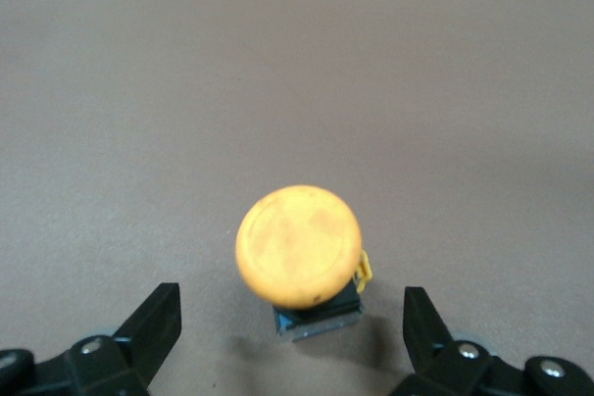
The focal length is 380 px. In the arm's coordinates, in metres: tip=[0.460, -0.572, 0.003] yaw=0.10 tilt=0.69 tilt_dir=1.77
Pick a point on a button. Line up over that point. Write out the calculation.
Button: at (300, 248)
Spot straight below the gripper: (292, 308)
Offset right in the picture ≈ 0.012 m
Offset up in the picture ≈ 0.000 m
Picture right, in the arm's axes = (cos(yaw), sin(yaw)) = (cos(0.10), sin(0.10)) = (0.995, 0.100)
Picture up, in the arm's axes = (-sin(yaw), cos(yaw)) = (-0.100, 0.995)
Move = offset right × picture right + offset up × picture up = 0.012 × (0.995, 0.100) + 0.000 × (-0.100, 0.995) = (0.012, 0.001) m
New position = tip + move = (0.460, -0.572) + (0.012, 0.001) = (0.472, -0.571) m
Length of the move = √(0.012² + 0.001²) = 0.012 m
Lined up before the move (within 0.02 m)? 0.012 < 0.02, so yes
